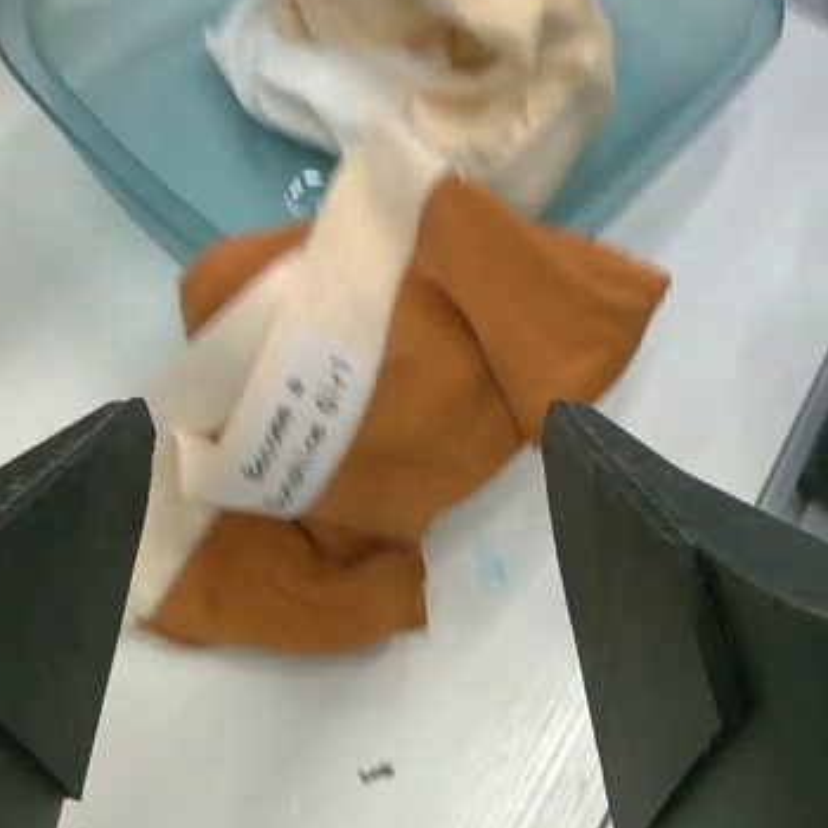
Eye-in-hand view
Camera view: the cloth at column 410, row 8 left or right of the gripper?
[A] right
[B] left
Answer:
[A] right
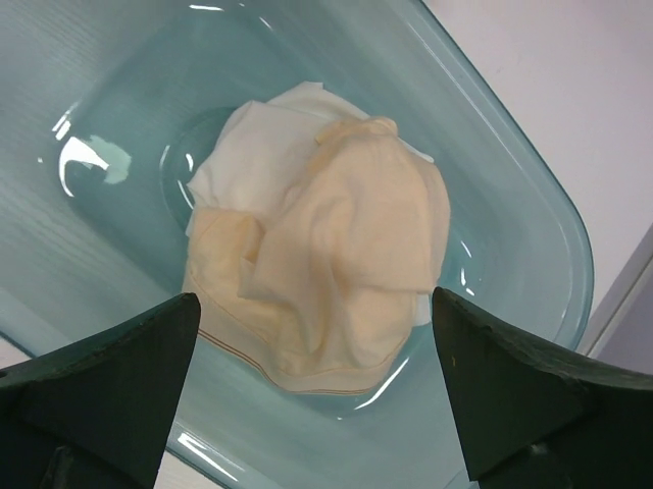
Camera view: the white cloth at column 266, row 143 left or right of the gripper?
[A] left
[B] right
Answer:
[A] left
